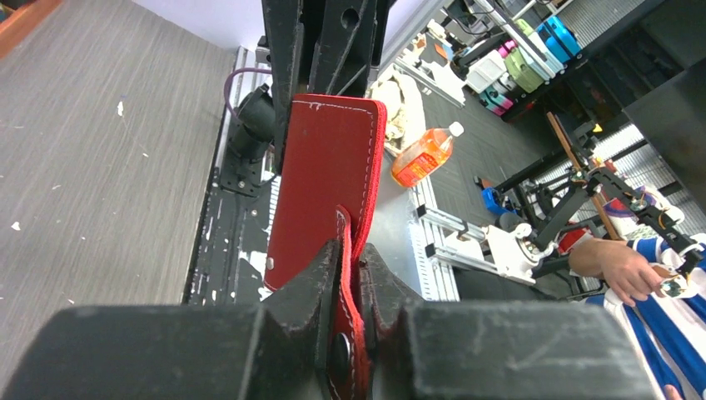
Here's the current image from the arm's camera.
the spot at pixel x=23, y=140 compared to the spot at pixel x=555, y=107, nearer: the spot at pixel x=23, y=140
the spot at pixel x=402, y=257 observed depth: 79.5 centimeters
nearer of the spot at pixel x=118, y=136 and the spot at pixel x=340, y=284: the spot at pixel x=340, y=284
the spot at pixel x=226, y=174 camera range: 61.1 centimeters
the spot at pixel x=378, y=17 depth value: 20.6 centimeters
Distance (the spot at pixel x=118, y=136, the spot at pixel x=378, y=17): 49.1 centimeters
